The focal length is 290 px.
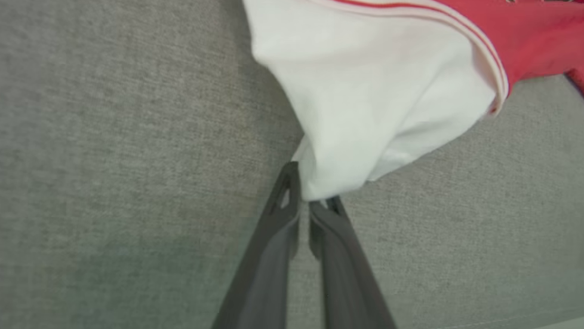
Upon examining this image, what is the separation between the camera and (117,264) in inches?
3.61

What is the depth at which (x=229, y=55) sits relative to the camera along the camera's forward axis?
4.16 inches

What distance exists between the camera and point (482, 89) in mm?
132

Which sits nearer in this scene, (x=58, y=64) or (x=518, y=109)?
(x=58, y=64)

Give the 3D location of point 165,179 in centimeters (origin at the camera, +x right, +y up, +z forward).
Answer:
(-4.2, -0.5, 9.7)

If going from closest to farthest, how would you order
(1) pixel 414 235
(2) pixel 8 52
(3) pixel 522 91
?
(2) pixel 8 52, (1) pixel 414 235, (3) pixel 522 91

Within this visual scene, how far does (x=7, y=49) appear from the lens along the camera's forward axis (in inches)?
3.12

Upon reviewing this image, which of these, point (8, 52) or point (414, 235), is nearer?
point (8, 52)

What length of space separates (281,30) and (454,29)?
8.1 centimetres

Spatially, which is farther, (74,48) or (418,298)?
(418,298)

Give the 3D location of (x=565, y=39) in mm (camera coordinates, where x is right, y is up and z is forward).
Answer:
(179, 82, 178)

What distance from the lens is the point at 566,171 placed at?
0.682ft

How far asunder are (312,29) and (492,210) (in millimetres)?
147

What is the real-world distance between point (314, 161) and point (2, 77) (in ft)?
0.306

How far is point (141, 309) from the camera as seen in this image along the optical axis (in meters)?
0.095

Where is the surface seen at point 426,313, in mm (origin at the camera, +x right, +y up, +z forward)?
(68, -76, 148)

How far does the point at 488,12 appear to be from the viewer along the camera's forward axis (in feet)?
0.473

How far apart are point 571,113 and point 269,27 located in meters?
0.256

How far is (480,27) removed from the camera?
0.141 m

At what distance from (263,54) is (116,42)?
1.85 inches

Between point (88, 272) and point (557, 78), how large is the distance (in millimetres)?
310

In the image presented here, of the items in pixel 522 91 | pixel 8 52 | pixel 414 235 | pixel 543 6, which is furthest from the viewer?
pixel 522 91

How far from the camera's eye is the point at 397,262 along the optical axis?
0.138m
